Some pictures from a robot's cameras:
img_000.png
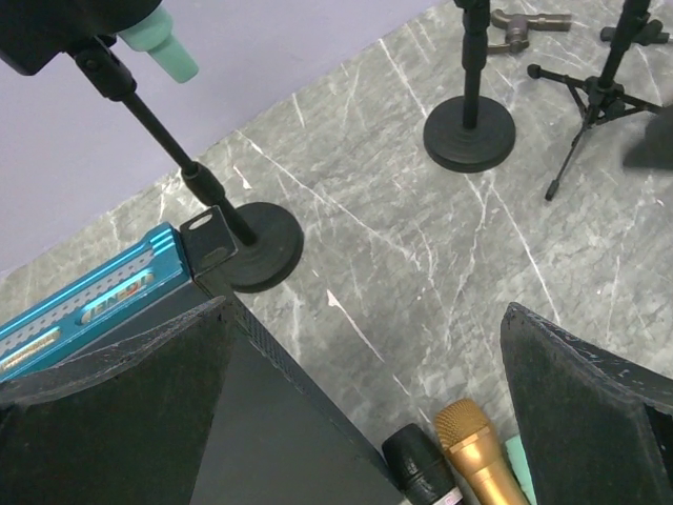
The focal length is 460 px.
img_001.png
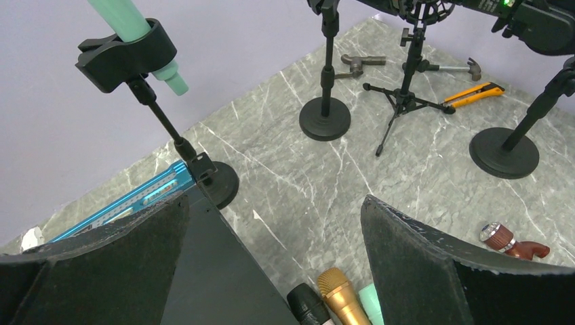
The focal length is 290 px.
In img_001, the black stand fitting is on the left.
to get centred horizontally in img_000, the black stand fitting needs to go left.
